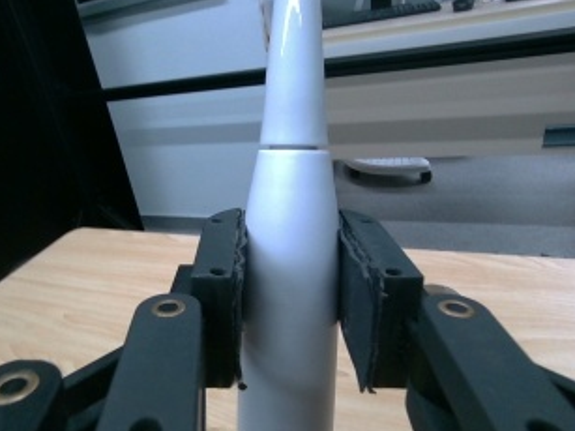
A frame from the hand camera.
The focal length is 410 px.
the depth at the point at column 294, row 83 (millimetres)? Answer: 96 millimetres
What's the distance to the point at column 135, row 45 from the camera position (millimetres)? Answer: 1454 millimetres
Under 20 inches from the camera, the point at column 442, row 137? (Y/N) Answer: N
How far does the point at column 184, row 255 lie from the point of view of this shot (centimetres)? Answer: 52.4 centimetres
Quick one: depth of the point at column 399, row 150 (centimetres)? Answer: 136.3 centimetres
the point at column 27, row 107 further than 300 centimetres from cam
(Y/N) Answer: N
